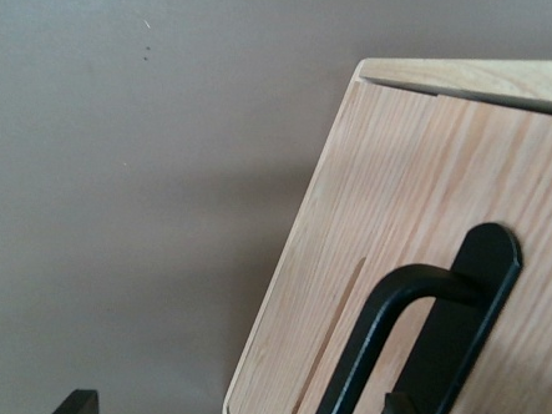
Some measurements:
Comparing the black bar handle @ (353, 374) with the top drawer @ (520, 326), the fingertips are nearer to the black bar handle.
